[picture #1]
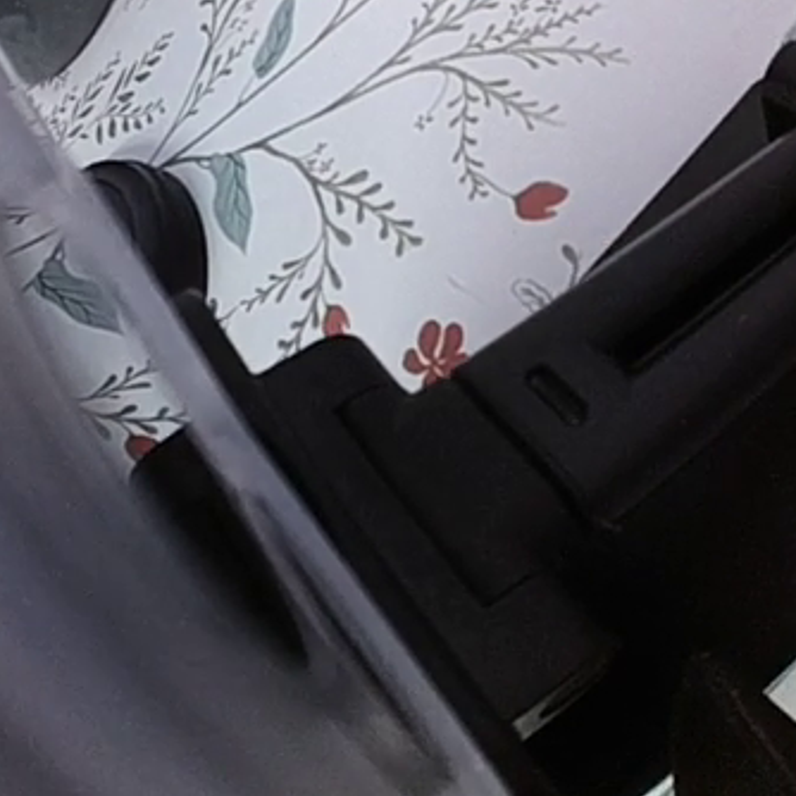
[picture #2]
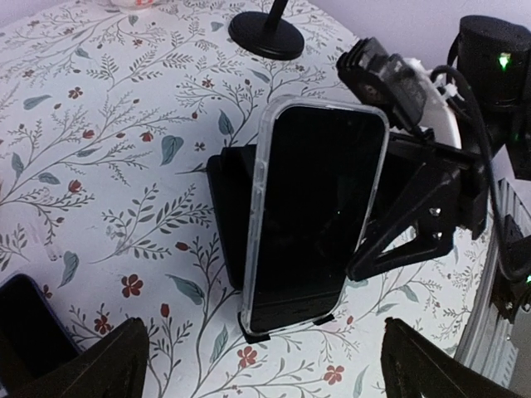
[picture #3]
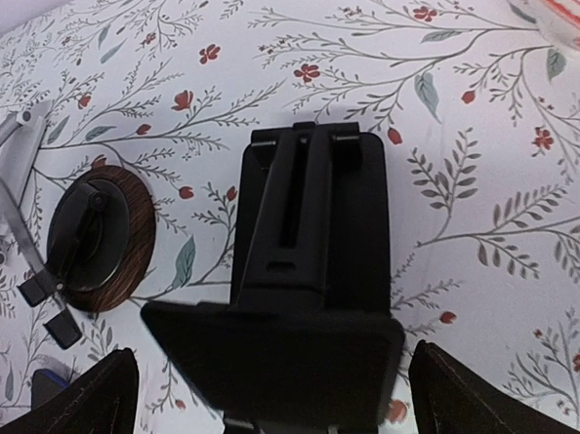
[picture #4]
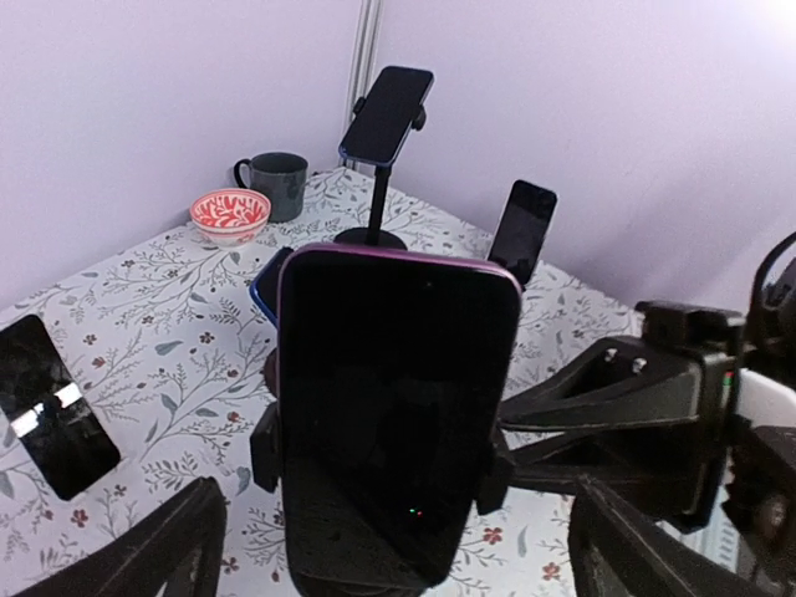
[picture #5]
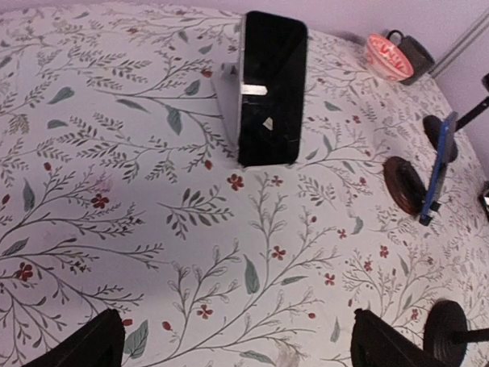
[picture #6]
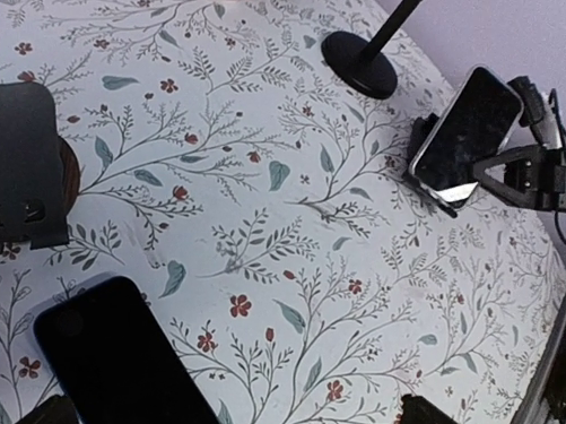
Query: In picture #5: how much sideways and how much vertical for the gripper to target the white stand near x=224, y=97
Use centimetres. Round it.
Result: left 1 centimetre, up 5 centimetres
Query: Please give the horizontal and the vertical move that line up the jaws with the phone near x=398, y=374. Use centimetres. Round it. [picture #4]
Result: right 0 centimetres, up 1 centimetre
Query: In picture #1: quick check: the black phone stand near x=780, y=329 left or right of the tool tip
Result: right
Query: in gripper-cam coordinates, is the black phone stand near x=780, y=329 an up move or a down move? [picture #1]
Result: up
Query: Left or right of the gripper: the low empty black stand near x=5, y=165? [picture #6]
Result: left
